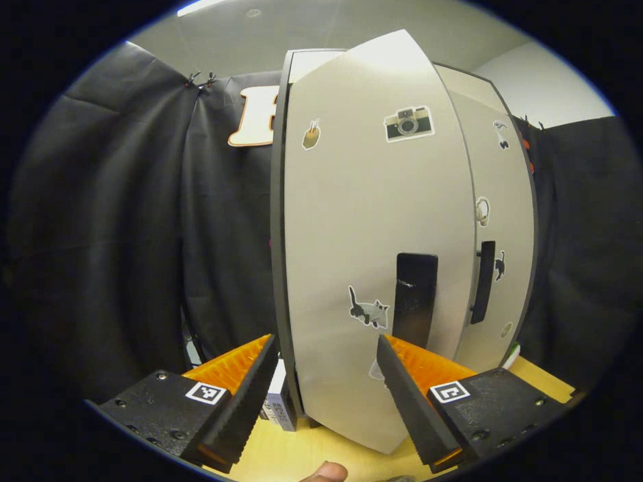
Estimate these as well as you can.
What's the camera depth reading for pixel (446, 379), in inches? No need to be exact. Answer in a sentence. It's 3 in away.
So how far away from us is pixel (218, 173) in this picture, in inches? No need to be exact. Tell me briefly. Looks like 25 in.
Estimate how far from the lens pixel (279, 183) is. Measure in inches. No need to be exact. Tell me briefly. Close to 12 in.
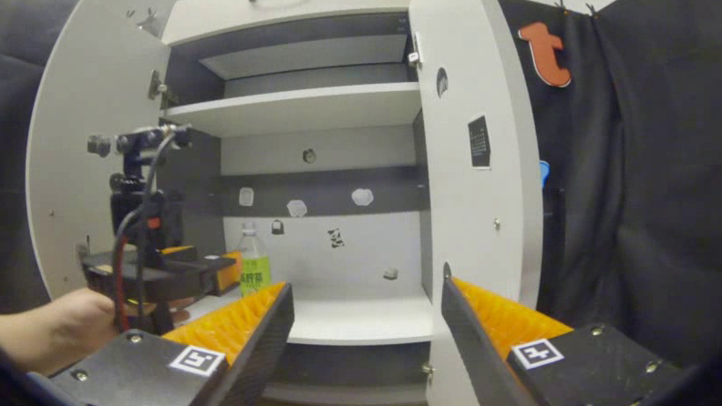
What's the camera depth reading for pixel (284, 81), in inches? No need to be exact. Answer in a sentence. It's 26 in away.
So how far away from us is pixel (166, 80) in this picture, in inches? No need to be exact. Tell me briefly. Looks like 16 in.
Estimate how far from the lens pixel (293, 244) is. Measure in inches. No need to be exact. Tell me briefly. Close to 28 in.
